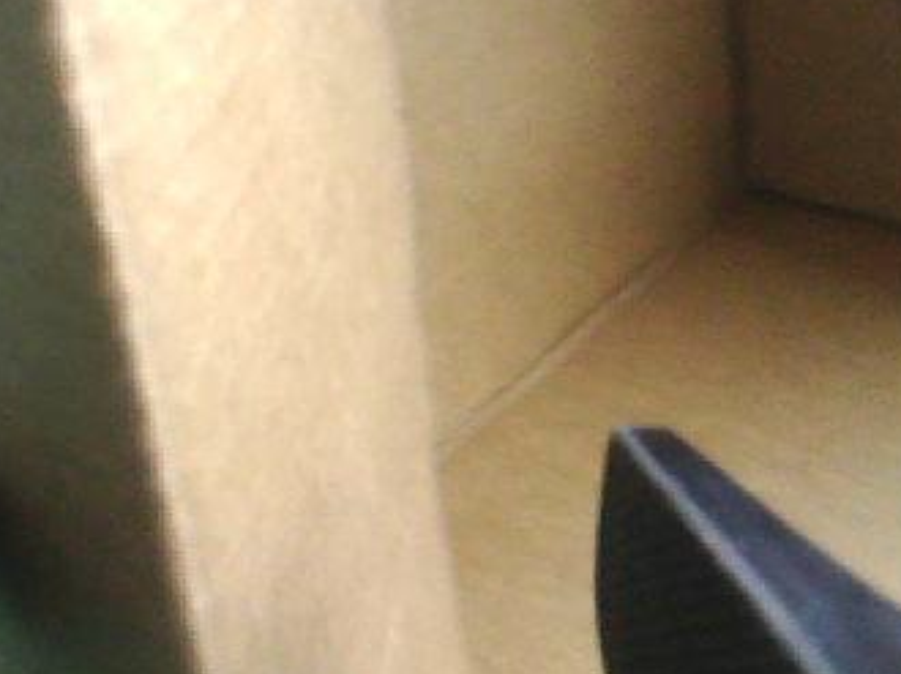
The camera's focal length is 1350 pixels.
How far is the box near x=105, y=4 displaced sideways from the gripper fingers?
13 millimetres left
